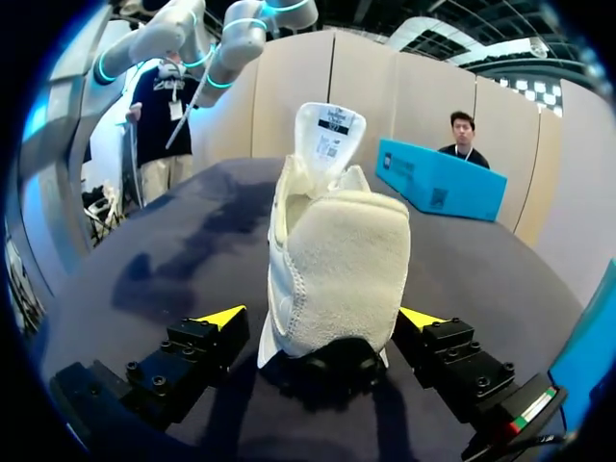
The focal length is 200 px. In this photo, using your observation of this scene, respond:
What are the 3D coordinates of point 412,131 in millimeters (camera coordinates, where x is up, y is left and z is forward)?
(964, -830, 1544)

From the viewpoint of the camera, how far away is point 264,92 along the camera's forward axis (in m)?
1.50

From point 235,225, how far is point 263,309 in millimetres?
170

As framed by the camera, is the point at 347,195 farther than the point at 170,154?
No

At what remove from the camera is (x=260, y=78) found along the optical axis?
1436 millimetres

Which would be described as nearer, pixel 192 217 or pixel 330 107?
pixel 330 107

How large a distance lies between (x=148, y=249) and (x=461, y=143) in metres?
1.69

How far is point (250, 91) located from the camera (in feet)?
4.96

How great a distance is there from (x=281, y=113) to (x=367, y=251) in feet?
6.20

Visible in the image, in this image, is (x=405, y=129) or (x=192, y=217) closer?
(x=192, y=217)

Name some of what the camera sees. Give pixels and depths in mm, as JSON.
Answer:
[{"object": "shoe", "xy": [337, 259], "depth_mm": 65}]

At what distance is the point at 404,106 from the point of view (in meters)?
1.45

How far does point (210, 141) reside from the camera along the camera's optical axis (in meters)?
1.62

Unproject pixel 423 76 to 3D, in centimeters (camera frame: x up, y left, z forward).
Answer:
(147.4, -93.2, 125.0)

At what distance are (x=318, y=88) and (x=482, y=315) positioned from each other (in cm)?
176.1

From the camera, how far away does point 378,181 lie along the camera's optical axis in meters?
0.62

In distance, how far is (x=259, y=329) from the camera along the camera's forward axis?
147 millimetres

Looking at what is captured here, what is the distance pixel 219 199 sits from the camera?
1.252 ft
